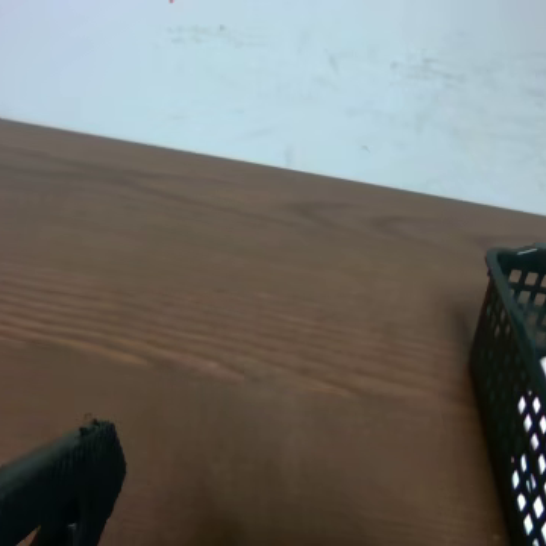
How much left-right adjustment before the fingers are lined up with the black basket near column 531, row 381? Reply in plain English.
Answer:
The side offset from the fingertips to the black basket near column 531, row 381 works out to 0.095 m to the right.
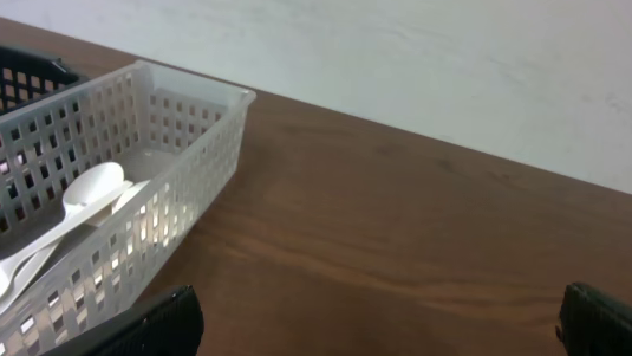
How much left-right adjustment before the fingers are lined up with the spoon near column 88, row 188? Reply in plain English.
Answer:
The side offset from the fingertips to the spoon near column 88, row 188 works out to 0.234 m to the left.
